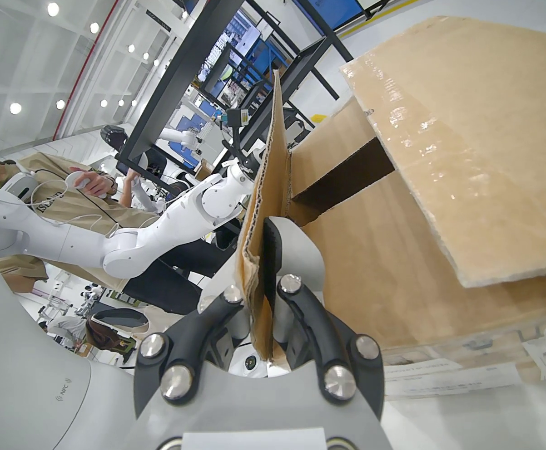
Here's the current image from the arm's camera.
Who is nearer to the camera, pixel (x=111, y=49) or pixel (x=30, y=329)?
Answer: Pixel (x=30, y=329) is in front.
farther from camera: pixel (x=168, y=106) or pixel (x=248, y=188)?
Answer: Pixel (x=168, y=106) is the farther one.
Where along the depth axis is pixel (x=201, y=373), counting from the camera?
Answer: It's 6.0cm away.
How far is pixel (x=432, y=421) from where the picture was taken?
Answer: Around 18.7cm.
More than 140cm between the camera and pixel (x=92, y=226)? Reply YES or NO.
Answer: NO
